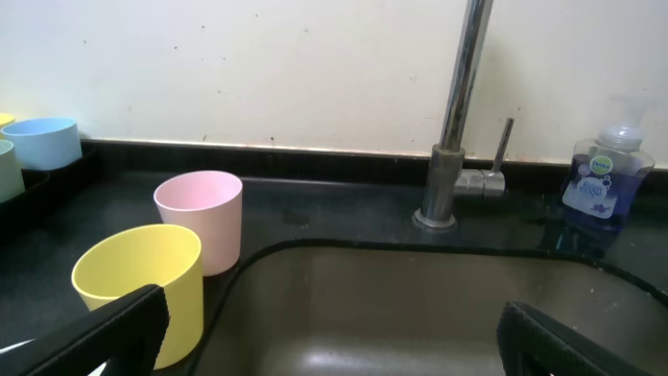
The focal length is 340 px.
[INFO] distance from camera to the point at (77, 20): 423 millimeters
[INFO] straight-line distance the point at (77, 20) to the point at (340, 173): 386 millimeters
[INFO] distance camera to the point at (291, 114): 468 millimeters
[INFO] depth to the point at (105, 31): 428 millimeters
